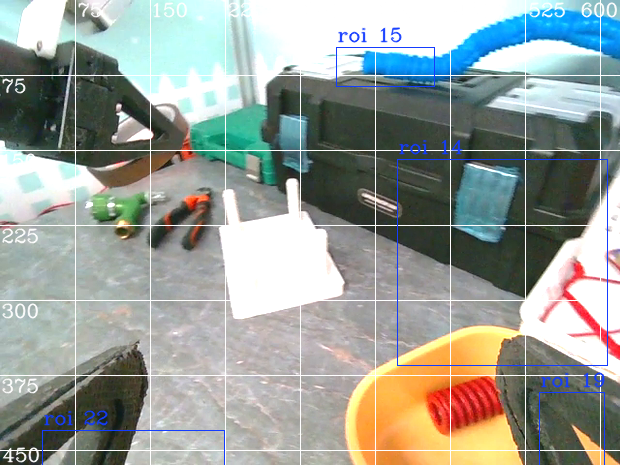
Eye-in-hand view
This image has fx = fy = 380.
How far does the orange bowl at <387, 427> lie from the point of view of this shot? Around 27.6 cm
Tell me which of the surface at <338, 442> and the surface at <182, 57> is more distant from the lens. The surface at <182, 57>
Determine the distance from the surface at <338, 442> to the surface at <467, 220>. Around 23.4 cm
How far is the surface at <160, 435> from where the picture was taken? Around 29.2 cm
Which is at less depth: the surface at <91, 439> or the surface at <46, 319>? The surface at <91, 439>
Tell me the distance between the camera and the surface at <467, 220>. Around 37.0 cm
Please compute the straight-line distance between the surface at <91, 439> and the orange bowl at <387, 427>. Around 24.3 cm
